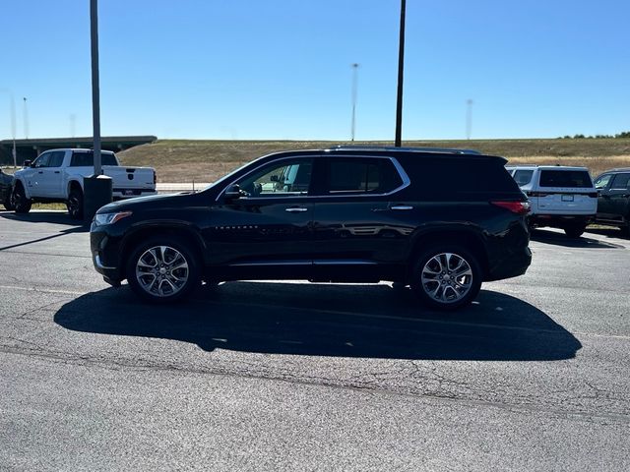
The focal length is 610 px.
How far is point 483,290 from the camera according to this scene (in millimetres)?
8578

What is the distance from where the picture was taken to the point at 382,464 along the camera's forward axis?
3.48m

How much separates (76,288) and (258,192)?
2932mm

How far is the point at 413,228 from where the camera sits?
7078 millimetres

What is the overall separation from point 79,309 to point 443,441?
4748 millimetres

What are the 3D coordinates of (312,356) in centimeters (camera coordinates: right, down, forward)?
(-2, 107, 541)

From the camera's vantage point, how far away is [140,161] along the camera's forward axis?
259 feet

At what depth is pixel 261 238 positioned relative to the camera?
23.1ft

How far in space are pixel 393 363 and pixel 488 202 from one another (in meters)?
2.86

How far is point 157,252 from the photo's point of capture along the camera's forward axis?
7141 mm

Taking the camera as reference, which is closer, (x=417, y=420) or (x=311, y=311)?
(x=417, y=420)

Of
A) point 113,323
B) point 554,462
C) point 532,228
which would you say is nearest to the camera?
point 554,462

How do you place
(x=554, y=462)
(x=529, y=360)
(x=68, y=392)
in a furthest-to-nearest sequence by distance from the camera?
(x=529, y=360) > (x=68, y=392) > (x=554, y=462)

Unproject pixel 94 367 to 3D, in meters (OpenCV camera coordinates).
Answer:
(-1.82, 1.09, 5.04)

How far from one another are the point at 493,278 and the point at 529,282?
7.00 ft

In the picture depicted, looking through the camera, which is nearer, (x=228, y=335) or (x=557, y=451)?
(x=557, y=451)

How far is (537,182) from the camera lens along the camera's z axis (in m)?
15.6

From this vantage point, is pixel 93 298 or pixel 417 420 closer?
pixel 417 420

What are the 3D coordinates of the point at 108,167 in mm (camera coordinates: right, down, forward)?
(-5849, -1940, 17281)

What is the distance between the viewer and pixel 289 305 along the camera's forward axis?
24.1 feet

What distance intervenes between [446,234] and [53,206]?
64.8 feet

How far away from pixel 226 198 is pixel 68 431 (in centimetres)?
365

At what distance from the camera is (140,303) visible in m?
7.34
